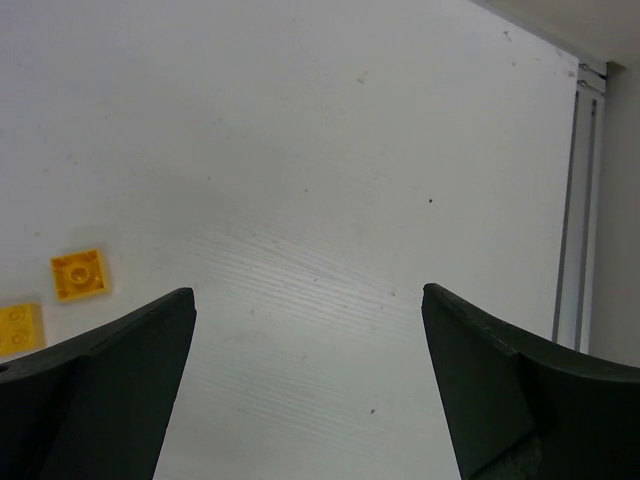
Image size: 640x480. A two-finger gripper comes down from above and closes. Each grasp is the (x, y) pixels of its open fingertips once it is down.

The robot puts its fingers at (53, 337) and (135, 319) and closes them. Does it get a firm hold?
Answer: No

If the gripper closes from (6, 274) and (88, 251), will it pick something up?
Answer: No

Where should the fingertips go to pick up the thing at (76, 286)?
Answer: [[44, 287], [124, 269]]

